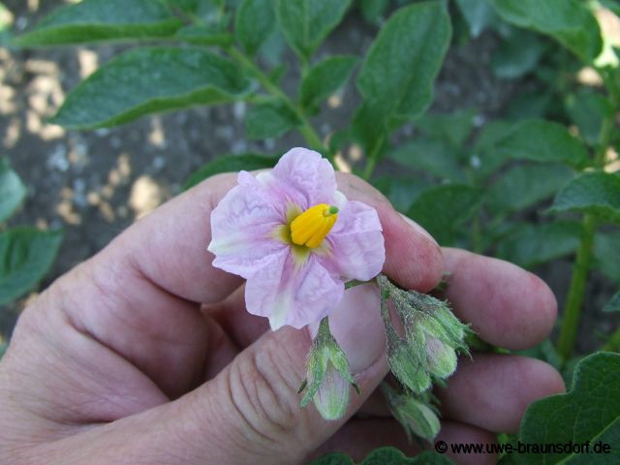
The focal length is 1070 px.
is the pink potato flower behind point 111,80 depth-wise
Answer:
No
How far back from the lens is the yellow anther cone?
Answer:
20.6 cm
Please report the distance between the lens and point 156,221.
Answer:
26.2 cm
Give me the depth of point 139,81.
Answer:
25.9 cm
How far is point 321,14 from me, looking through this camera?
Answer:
27.0 cm
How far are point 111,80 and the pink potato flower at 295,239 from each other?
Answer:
7.5 cm
